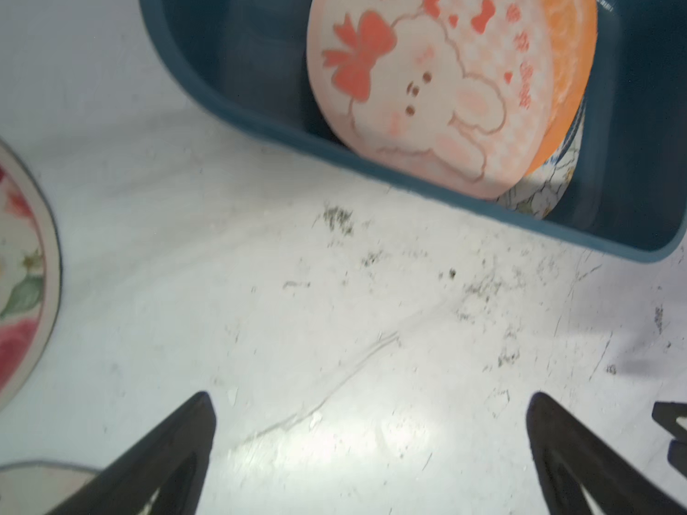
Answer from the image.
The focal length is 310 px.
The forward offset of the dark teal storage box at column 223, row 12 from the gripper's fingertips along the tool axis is 6.1 in.
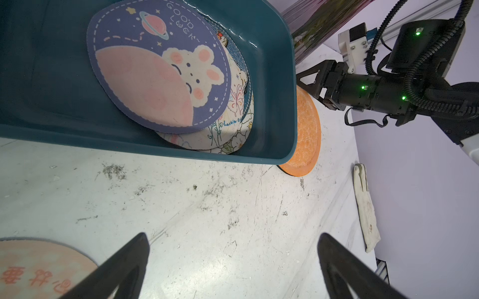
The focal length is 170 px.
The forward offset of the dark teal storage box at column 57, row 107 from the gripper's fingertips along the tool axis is 4.1 in.
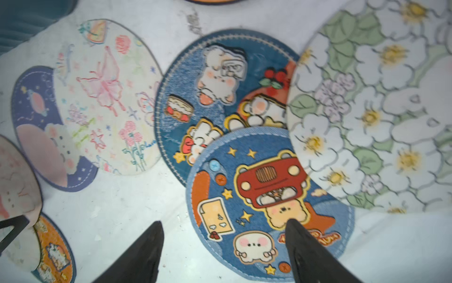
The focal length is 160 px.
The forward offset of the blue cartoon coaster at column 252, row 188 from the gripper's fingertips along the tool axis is 3.0 in.
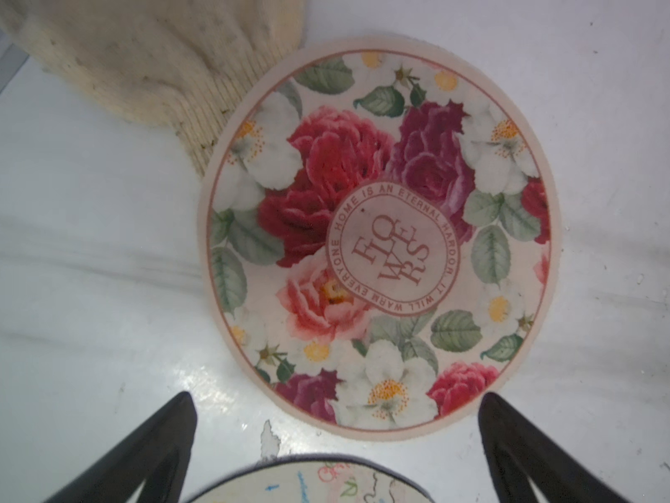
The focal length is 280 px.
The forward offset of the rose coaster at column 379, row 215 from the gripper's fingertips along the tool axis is 2.4 in.
